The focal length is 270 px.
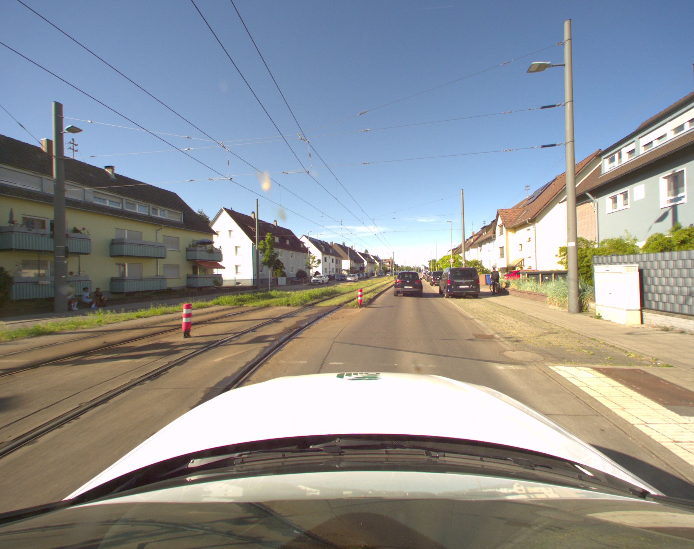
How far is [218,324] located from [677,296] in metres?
11.8

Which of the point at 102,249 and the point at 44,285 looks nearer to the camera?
the point at 44,285

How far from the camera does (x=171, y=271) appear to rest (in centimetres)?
2701

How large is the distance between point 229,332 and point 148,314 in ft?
18.0

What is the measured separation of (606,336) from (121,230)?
29803mm

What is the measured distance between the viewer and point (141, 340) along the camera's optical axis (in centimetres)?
641

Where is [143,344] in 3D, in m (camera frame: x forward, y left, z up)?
(6.00, 4.43, -1.51)

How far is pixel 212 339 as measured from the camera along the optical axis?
6.37 metres

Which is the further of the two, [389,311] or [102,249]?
[102,249]

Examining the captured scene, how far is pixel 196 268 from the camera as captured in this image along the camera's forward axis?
30.1m

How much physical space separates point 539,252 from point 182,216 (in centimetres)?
3687

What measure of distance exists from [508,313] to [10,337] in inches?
567

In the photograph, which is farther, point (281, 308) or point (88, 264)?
point (88, 264)

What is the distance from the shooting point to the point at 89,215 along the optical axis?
20.1 metres

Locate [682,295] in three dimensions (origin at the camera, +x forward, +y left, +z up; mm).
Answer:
(5762, -7541, -456)

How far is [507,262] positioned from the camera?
98.5ft

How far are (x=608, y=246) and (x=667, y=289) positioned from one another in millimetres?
8517

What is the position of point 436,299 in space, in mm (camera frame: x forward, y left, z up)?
(15635, -5292, -1464)

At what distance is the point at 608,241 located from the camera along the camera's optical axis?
1291 cm

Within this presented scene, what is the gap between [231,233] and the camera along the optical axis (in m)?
41.0

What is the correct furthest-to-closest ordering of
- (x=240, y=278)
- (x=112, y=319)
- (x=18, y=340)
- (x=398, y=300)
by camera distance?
(x=240, y=278) > (x=398, y=300) > (x=112, y=319) > (x=18, y=340)

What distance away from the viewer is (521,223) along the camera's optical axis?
88.3ft

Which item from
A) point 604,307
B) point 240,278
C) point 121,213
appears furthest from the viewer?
point 240,278
